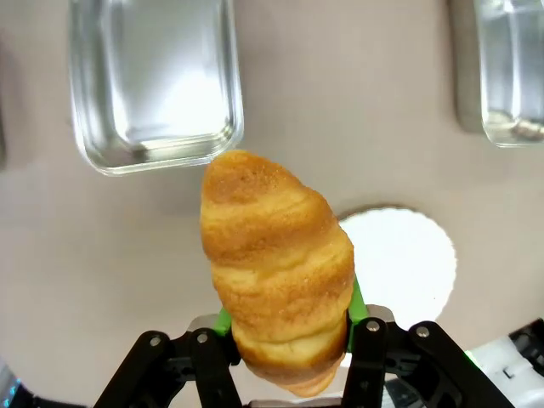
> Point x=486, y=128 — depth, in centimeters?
Around 23.4 centimeters.
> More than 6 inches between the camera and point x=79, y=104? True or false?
True.
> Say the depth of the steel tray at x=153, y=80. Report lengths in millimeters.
Around 239 millimeters.
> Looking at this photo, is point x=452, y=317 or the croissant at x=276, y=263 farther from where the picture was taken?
Point x=452, y=317.
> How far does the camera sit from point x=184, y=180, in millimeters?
Around 275 millimeters.
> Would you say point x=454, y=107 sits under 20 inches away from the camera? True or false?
True.
